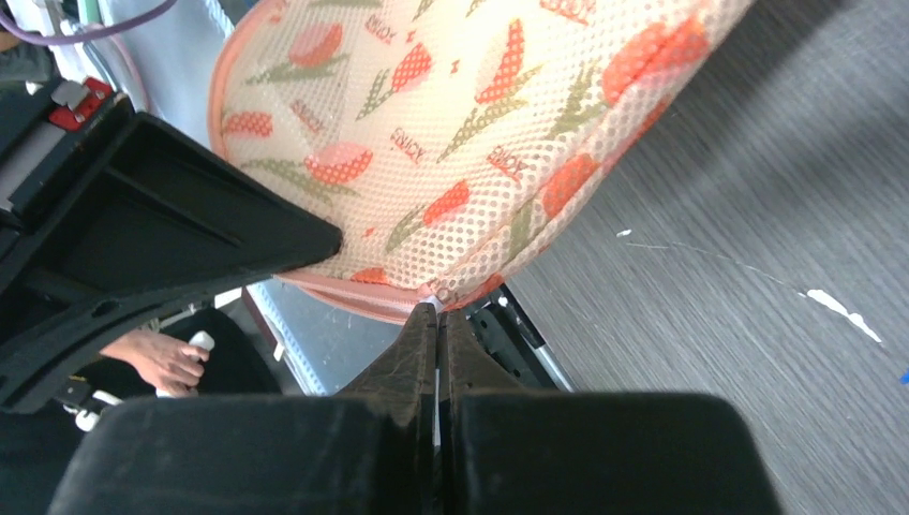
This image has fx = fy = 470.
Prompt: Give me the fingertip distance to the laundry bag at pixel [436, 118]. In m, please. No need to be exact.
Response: About 0.08 metres.

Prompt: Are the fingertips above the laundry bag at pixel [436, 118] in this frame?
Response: No.

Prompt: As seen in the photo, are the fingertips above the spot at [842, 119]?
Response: No.

